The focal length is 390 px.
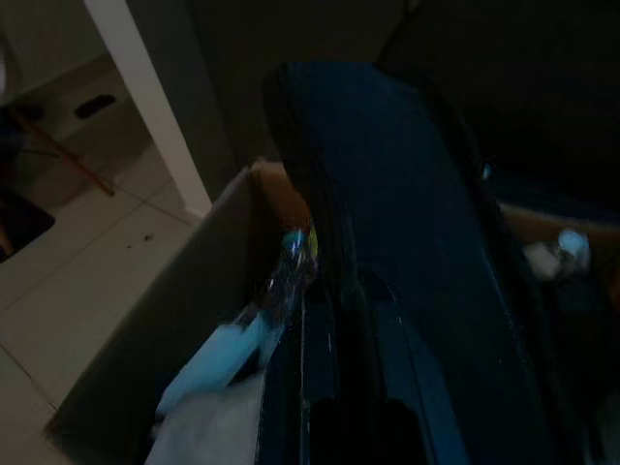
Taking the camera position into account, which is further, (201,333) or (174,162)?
(174,162)

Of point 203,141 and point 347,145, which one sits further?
point 203,141

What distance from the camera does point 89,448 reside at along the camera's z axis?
263mm

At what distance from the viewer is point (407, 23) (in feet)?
1.197

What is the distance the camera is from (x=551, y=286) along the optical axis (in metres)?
0.257

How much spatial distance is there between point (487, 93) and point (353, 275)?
1.032ft

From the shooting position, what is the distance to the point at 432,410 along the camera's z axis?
67 millimetres

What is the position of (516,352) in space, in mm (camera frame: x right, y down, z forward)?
(68, 41, 131)

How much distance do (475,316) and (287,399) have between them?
0.084m

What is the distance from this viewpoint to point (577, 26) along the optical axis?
0.952 feet

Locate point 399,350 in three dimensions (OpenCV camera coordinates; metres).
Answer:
(0.017, 0.023, 0.073)

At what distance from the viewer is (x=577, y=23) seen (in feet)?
0.951

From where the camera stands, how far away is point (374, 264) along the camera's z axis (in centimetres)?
10.3

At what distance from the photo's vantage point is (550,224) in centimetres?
28.7

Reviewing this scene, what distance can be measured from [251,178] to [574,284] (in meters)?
0.289

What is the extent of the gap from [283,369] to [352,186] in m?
0.060

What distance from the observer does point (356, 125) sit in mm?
127

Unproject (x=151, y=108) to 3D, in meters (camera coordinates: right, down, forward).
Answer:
(-0.347, -0.260, 0.859)

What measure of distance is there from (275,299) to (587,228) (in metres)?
0.239

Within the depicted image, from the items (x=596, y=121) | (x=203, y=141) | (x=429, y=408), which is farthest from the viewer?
(x=203, y=141)

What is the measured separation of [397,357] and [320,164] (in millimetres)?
65

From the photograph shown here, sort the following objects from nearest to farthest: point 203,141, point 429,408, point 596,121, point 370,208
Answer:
point 429,408 < point 370,208 < point 596,121 < point 203,141

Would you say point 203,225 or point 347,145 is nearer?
point 347,145
